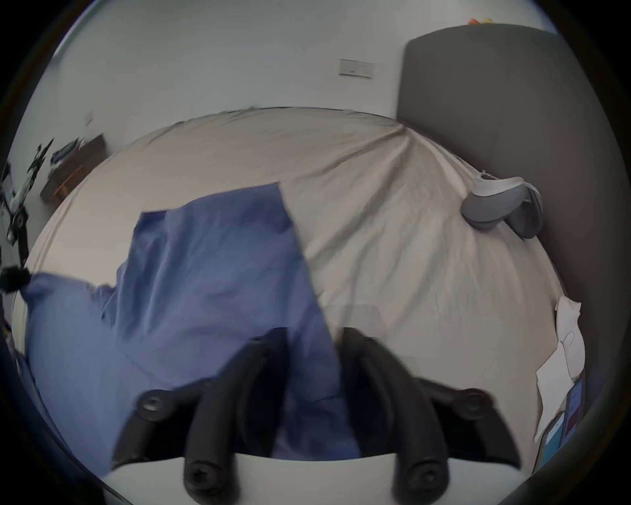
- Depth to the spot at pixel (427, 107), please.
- Approx. 47.9 cm
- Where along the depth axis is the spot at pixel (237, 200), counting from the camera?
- Approx. 17.6 cm
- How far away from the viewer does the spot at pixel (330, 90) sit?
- Approx. 73.2 cm
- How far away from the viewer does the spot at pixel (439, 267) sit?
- Approx. 14.3 cm
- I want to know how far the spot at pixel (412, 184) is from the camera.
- Approx. 24.0 cm
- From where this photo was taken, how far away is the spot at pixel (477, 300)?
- Approx. 11.9 cm
